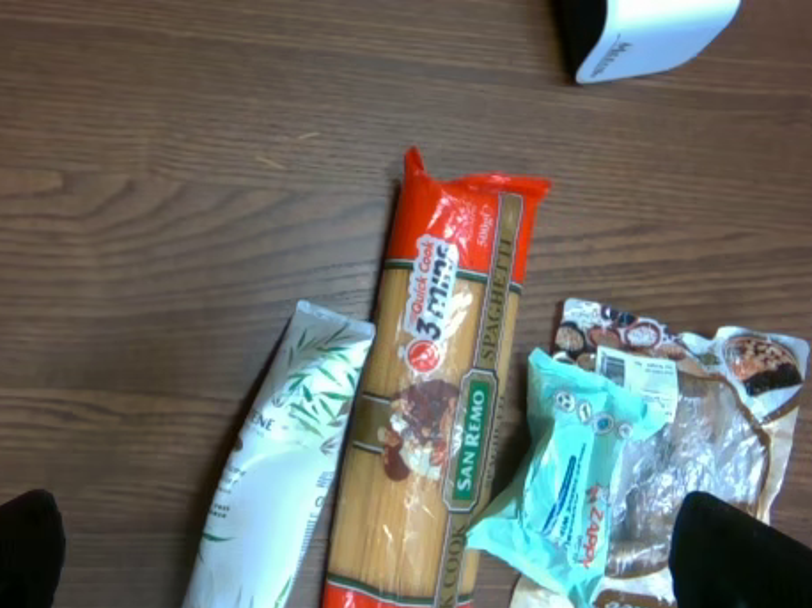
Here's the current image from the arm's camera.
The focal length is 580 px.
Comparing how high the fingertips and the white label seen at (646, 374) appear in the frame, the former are lower.
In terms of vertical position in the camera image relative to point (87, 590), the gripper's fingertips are further up.
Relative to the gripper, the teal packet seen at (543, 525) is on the right.
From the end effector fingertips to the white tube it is 20.7 centimetres.
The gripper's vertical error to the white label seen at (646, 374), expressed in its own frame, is 11.2 centimetres down.
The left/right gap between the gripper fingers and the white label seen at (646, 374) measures 17.6 centimetres right.
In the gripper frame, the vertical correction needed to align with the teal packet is 16.3 centimetres down.
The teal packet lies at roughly 30.9 centimetres from the camera.
